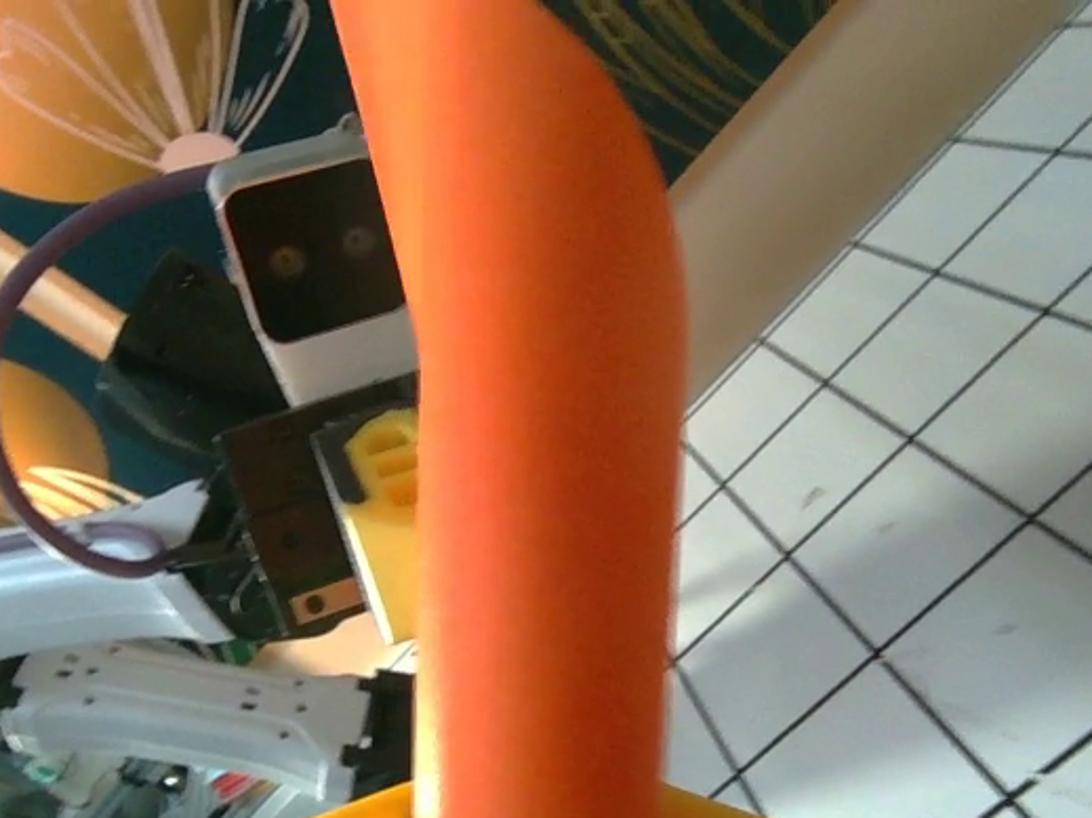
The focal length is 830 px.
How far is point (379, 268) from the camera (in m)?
0.213
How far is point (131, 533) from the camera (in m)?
0.374
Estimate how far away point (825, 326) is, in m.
0.617
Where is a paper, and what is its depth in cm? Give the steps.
Location: (535, 465)
Edge pixels: (418, 511), (678, 489)
Size in pixels = √((678 - 418)² + (511 - 489)²) = 261 px
Real size ≈ 1.7 cm
Depth = focal length × real size / size in pixels = 830 × 1.7 / 261 = 5.4 cm
